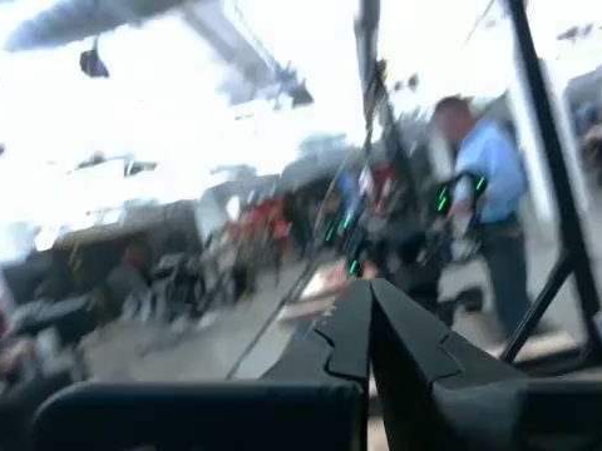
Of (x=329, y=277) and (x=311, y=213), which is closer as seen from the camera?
(x=329, y=277)

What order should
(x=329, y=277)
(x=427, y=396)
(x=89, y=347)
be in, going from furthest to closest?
(x=89, y=347) > (x=329, y=277) > (x=427, y=396)

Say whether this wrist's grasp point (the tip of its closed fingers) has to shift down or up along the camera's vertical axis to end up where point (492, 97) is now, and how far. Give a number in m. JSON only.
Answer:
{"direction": "up", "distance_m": 1.200}

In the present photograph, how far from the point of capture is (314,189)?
4392mm

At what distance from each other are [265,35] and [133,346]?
135.89 inches

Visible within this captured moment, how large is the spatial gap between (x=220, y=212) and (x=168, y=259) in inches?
31.98

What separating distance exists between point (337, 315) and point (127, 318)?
510.4 cm

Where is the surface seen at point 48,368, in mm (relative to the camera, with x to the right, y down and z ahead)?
(-2235, 1277, 3783)

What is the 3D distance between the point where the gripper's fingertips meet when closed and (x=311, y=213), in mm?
4338

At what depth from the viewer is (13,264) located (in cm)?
410.3

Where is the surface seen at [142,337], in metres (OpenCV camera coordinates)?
(-1.730, 1.233, 4.604)

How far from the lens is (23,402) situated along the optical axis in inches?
118.23

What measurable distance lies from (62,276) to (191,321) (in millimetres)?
1389

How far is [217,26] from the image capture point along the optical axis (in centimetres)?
397.9

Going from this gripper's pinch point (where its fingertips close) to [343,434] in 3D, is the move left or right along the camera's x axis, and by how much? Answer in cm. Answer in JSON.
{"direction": "left", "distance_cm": 1.7}

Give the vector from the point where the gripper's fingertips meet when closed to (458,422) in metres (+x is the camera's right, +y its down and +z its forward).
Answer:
(0.000, 0.005, -0.058)

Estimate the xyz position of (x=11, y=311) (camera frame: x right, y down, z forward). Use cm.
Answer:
(-265.7, 79.4, 396.8)

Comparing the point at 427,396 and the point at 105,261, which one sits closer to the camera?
the point at 427,396

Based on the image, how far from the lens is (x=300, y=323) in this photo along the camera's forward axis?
1.819 metres

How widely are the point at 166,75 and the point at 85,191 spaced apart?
57.82 inches

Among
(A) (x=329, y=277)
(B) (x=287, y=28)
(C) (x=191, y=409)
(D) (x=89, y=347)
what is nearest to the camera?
(C) (x=191, y=409)

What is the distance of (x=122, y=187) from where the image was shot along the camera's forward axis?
4.535 m

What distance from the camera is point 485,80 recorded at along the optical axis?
3554 millimetres

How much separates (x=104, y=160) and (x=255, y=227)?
5.504 feet

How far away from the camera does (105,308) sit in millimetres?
4563

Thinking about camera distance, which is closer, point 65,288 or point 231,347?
point 231,347

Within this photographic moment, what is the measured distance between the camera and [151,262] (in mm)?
4724
